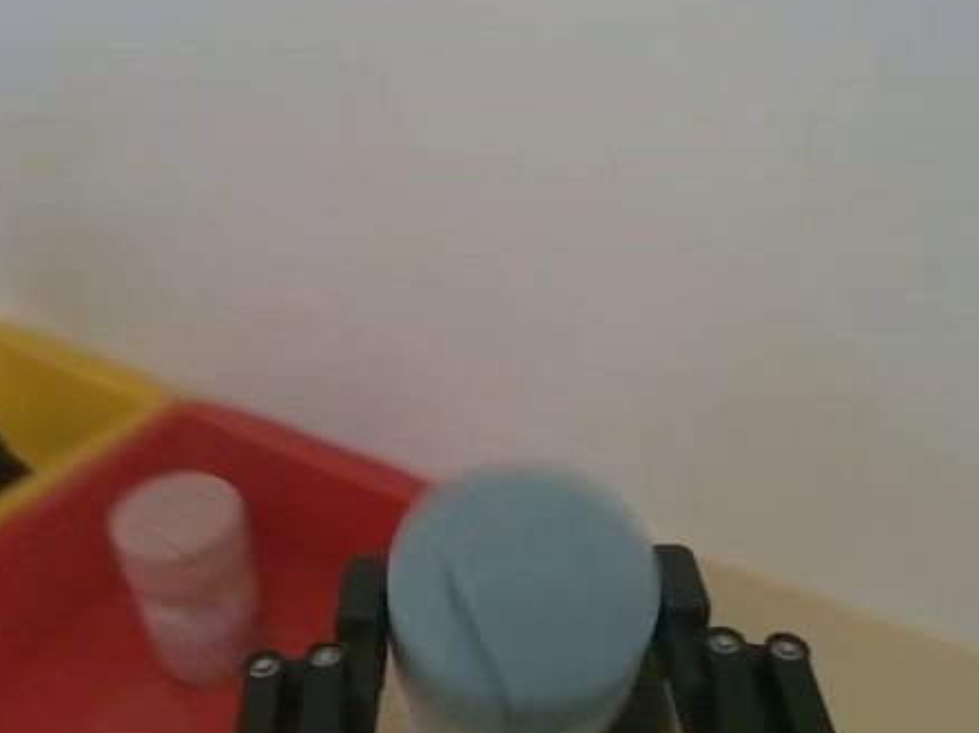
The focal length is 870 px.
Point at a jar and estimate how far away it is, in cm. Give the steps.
Pixel: (521, 607)
Opposite edges: (388, 608), (658, 608)
Size in pixels = 658 - 388 = 270 px
True size ≈ 5.0 cm
Depth = focal length * true size / size in pixels = 870 * 5.0 / 270 = 16.1 cm
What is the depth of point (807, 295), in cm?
26.9
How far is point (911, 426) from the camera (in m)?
0.274
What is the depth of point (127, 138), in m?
0.379
